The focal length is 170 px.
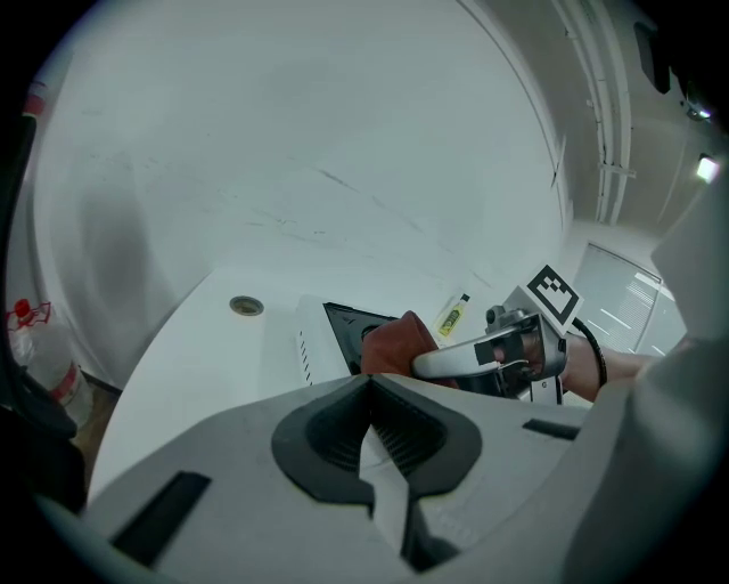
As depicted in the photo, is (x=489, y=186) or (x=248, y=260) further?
(x=489, y=186)

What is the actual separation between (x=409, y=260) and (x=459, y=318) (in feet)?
1.297

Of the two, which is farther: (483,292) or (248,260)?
(483,292)

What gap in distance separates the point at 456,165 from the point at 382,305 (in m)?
0.535

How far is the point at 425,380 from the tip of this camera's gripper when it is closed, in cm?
7.3

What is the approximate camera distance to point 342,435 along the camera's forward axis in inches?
2.70

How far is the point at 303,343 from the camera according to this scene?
0.710ft

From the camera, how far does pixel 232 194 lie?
28.7 cm

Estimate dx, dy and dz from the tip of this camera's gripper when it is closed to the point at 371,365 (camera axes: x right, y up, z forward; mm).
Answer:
(-3, -22, 57)

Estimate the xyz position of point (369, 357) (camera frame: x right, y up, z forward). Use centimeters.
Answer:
(0.3, -6.9, 17.2)

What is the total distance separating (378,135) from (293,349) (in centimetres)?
51.8

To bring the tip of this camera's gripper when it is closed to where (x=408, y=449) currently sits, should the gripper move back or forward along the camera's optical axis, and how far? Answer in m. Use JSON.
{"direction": "back", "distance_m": 0.044}

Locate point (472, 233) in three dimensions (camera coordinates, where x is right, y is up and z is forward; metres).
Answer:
(0.426, 0.235, 0.614)

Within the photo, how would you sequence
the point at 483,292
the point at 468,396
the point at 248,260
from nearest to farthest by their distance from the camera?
the point at 468,396, the point at 248,260, the point at 483,292

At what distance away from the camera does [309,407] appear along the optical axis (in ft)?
0.198

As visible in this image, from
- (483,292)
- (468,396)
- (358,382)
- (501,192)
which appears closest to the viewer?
(468,396)

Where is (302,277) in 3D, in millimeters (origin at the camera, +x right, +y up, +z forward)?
(-169, 36, 437)

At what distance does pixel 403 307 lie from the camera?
2.089 feet

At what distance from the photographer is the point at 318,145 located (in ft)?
1.018

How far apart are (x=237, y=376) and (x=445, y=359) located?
24.6 centimetres

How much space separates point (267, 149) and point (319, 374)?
0.435 m

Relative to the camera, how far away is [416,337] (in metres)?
0.167

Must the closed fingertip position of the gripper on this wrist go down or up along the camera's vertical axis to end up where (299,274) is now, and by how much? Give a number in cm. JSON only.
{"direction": "up", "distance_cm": 9.8}

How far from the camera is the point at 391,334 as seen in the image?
174 millimetres

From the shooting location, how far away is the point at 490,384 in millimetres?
156

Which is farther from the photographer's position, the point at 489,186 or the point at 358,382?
the point at 489,186

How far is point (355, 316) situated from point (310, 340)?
11.2cm
